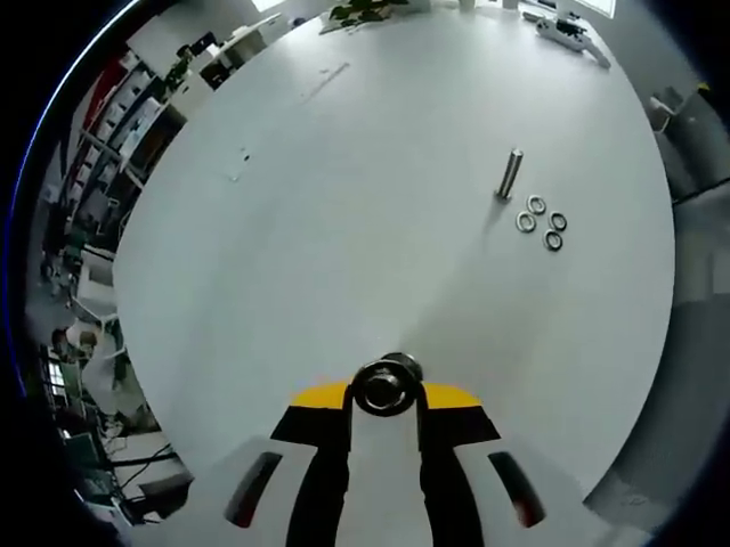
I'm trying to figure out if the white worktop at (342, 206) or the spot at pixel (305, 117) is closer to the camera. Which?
The white worktop at (342, 206) is closest.
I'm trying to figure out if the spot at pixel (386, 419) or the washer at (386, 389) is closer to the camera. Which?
The washer at (386, 389) is closest.
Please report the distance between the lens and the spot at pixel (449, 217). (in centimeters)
Maybe 19.4 cm.
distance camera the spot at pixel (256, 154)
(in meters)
I'd say 0.279 m.
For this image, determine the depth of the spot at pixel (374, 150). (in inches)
Estimated at 9.0 in.
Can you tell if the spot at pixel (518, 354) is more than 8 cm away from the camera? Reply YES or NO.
YES
